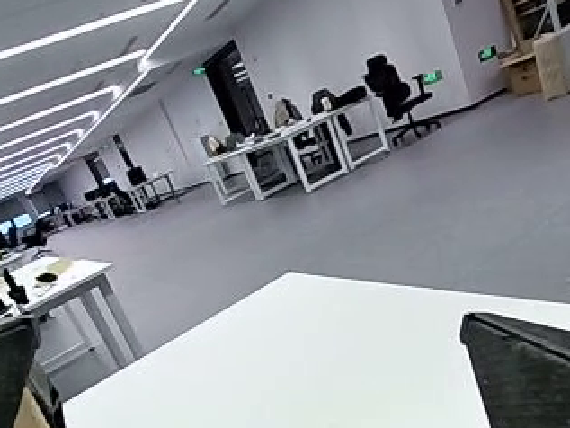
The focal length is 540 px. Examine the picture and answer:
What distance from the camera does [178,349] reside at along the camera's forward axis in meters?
0.779

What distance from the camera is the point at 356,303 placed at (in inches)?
26.45

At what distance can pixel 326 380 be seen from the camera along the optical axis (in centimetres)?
51.8

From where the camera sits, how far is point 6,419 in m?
0.082

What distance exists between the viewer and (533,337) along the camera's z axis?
8.1 centimetres

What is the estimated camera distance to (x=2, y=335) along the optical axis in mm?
83
